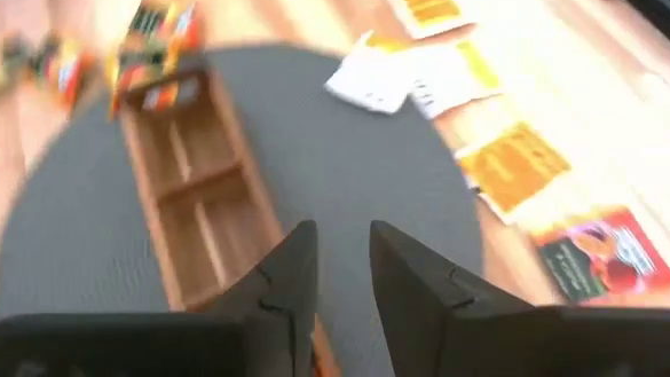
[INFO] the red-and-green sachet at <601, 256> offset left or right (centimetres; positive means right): +20
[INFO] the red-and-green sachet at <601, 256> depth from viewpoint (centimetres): 26
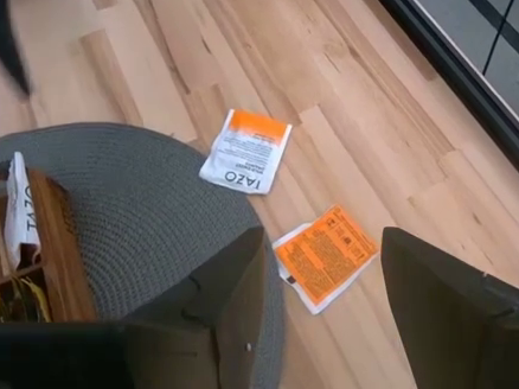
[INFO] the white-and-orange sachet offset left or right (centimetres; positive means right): -5
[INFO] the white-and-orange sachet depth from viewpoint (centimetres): 35
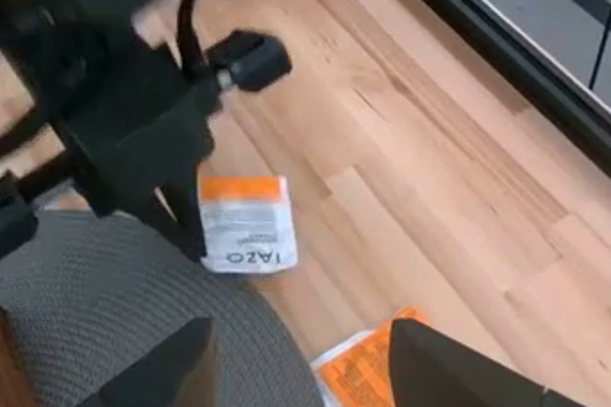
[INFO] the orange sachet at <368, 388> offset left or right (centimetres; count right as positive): +5
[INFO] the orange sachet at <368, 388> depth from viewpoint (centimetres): 32
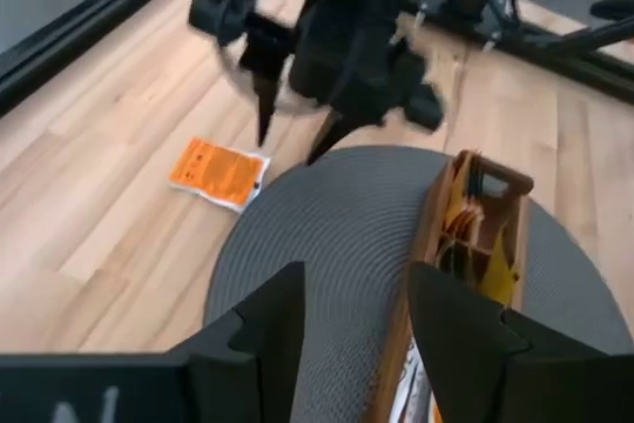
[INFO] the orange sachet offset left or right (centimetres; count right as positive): -11
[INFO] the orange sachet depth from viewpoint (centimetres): 34
